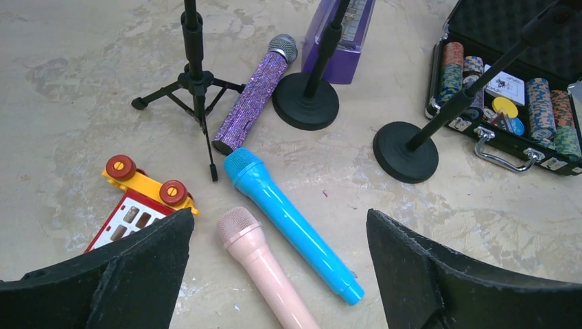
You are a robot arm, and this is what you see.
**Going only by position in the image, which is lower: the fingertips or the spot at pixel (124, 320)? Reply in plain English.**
In the image, the spot at pixel (124, 320) appears lower than the fingertips.

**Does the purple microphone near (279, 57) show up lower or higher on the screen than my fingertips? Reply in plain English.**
The purple microphone near (279, 57) is higher in the image.

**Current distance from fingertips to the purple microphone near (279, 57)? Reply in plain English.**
The gap from the gripper tips to the purple microphone near (279, 57) is around 37.0 cm.

